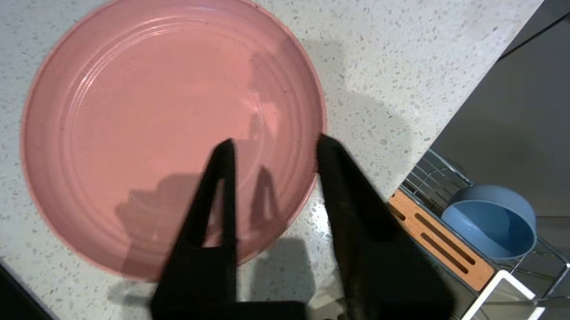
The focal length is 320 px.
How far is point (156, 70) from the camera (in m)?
0.236
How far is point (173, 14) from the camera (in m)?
0.233
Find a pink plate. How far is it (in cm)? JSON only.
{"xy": [179, 72], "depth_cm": 23.6}
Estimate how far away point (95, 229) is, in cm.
21.5
